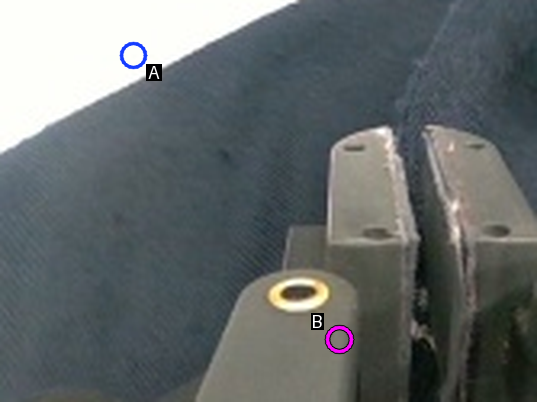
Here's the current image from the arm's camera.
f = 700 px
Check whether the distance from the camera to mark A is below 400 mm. Yes
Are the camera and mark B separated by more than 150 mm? No
